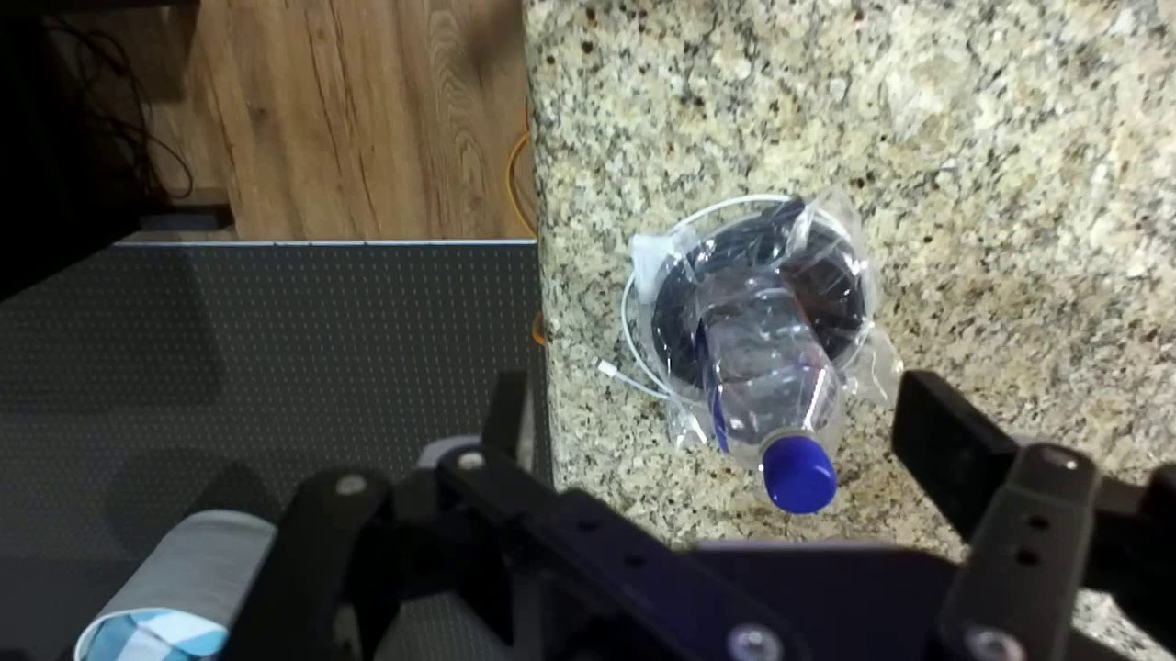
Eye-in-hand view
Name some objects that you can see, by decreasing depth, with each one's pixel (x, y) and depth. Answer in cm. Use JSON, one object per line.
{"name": "black cable", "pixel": [96, 51], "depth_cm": 123.0}
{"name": "black cable", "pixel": [831, 295], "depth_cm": 40.7}
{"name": "clear plastic bag", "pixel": [817, 247], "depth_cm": 40.2}
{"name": "clear plastic bottle", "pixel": [773, 390], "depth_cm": 32.6}

